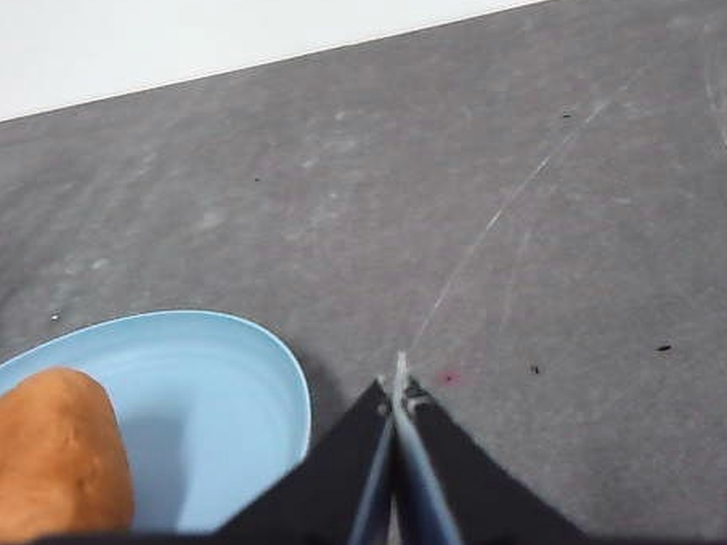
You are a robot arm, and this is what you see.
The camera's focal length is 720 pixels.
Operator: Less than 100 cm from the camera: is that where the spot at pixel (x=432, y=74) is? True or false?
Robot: True.
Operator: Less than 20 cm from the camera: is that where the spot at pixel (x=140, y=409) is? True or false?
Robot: False.
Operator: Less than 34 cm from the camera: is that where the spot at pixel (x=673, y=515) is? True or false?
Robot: True.
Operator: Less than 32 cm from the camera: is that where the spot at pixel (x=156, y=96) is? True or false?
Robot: False.
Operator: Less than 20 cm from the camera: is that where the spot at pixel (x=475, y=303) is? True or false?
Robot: False.
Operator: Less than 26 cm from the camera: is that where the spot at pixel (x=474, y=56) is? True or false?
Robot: False.
